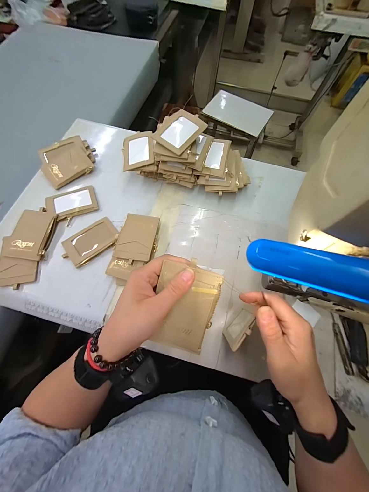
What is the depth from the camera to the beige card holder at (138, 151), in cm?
46.3
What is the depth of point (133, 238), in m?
0.405
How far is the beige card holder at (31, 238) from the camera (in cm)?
42.0
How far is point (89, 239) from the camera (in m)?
0.422
